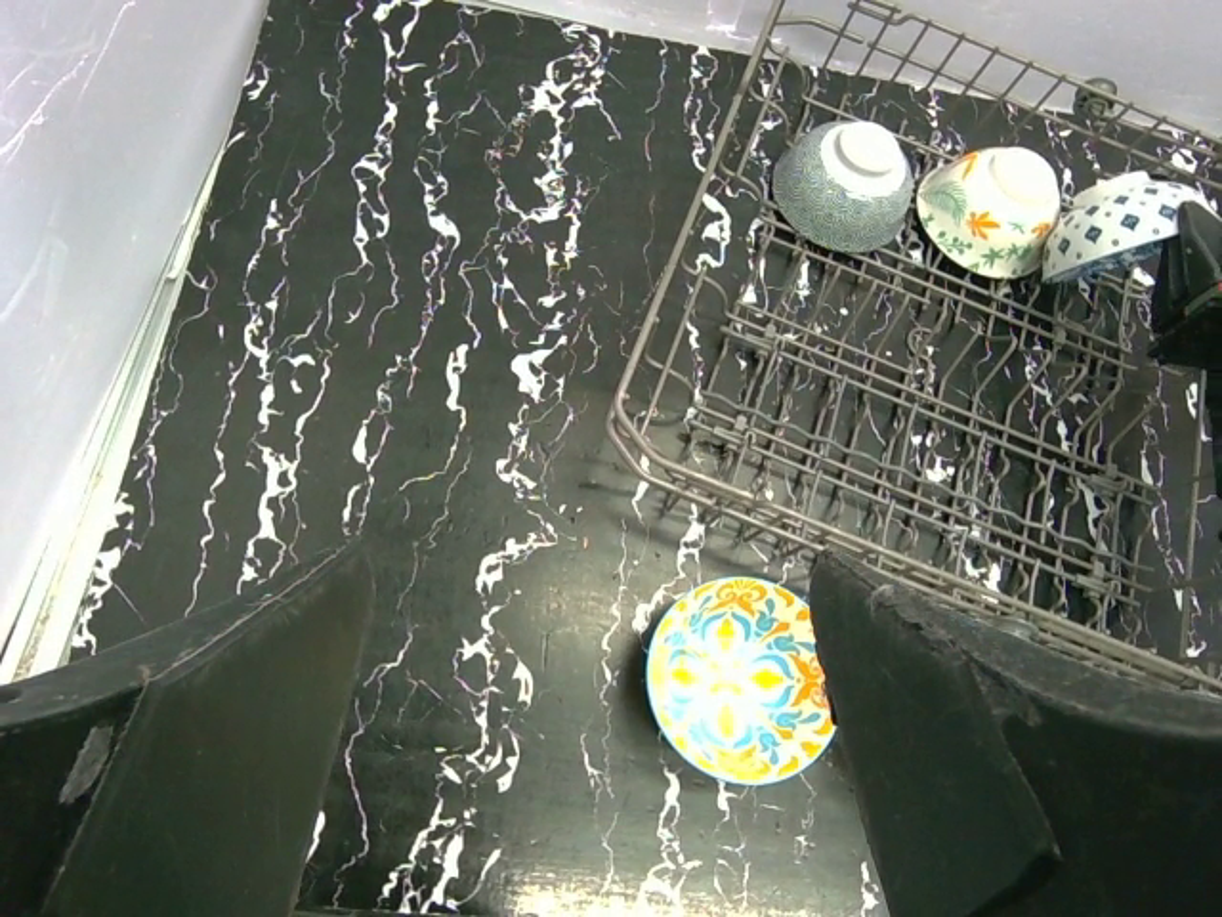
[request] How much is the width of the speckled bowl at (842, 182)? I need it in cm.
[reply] 10.1
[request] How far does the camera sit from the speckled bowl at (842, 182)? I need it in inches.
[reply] 22.4
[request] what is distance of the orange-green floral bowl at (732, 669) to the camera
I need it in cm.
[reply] 48.9
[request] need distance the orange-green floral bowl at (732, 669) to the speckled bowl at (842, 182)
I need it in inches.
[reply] 14.7
